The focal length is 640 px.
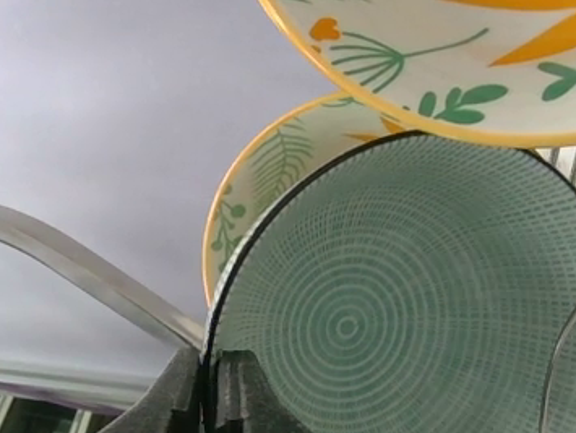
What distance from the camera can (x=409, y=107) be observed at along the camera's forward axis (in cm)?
12.6

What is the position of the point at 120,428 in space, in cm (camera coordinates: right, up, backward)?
(-2.5, -3.2, -9.2)

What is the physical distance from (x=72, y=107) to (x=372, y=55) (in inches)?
18.02

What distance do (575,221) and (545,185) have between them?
0.012 metres

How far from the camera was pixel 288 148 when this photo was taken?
21.7 cm

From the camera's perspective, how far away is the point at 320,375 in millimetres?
168

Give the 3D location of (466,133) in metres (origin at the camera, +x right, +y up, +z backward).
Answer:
(0.033, 0.015, -0.122)

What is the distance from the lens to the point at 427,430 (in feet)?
0.570

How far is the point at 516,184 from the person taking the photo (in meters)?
0.161

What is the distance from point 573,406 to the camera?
0.167m

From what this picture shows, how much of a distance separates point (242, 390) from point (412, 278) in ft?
0.244

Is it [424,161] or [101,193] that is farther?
[101,193]

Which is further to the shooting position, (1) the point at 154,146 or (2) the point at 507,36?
(1) the point at 154,146

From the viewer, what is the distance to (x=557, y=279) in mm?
168

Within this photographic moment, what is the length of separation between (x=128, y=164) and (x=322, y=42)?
0.465 m

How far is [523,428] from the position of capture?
172 millimetres

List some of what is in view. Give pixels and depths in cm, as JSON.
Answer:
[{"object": "teal-ribbed bowl", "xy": [419, 320], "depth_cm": 17.4}]
